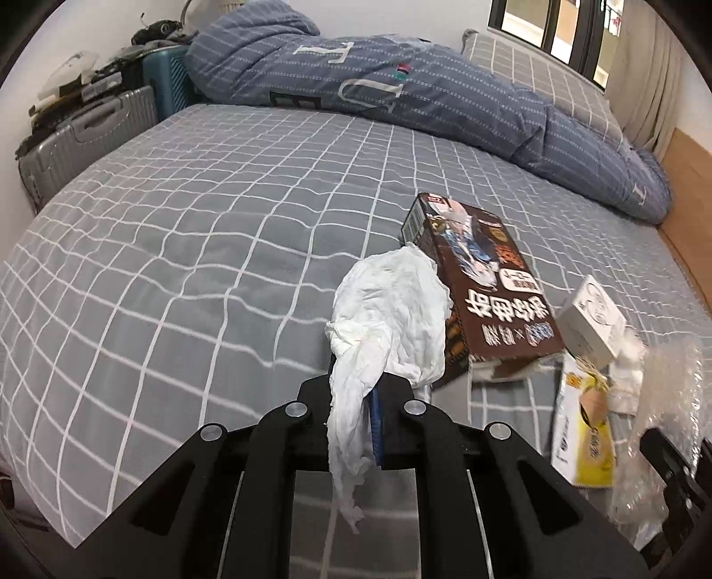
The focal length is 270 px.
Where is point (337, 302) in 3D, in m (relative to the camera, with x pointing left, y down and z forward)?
(0.007, 0.004, 0.124)

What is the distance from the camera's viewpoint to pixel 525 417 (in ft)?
0.514

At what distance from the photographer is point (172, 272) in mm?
197

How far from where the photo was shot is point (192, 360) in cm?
14.9

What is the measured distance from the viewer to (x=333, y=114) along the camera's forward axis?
598 millimetres

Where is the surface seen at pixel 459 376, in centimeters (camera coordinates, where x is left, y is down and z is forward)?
(-5.8, 4.6, 13.7)

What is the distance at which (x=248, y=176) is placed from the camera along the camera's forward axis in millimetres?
320

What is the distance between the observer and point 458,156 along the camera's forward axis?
0.514 meters

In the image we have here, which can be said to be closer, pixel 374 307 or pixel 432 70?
pixel 374 307

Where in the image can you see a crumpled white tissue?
[391,312]

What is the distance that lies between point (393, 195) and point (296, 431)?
0.306m

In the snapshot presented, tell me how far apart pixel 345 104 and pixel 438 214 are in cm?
57.0

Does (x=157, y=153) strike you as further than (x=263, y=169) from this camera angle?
Yes

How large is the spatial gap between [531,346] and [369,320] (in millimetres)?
109

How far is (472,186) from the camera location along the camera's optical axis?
40.7cm

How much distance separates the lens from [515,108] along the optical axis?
47.0 centimetres

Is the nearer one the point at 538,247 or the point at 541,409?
the point at 541,409

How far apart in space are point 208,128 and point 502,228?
622mm
